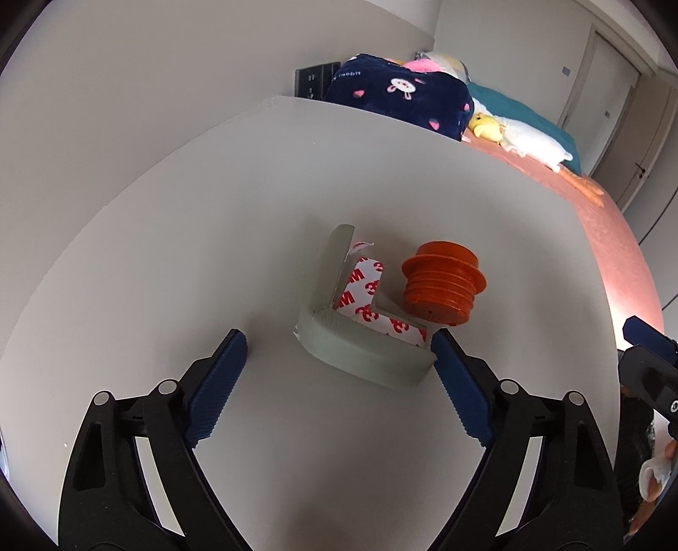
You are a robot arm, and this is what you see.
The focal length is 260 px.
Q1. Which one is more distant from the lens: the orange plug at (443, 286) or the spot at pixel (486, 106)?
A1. spot at pixel (486, 106)

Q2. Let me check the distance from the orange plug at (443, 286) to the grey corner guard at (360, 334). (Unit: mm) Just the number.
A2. 47

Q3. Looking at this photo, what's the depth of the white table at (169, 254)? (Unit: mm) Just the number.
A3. 145

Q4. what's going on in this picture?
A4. a black and blue gripper is over a white table with a grey corner-shaped piece and a ridged orange plug on it, and there's a bed with soft toys in the background.

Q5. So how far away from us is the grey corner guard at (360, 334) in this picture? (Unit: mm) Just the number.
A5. 96

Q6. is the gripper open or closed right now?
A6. it's open, with a wide gap between its two jaws.

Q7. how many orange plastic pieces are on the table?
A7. just one

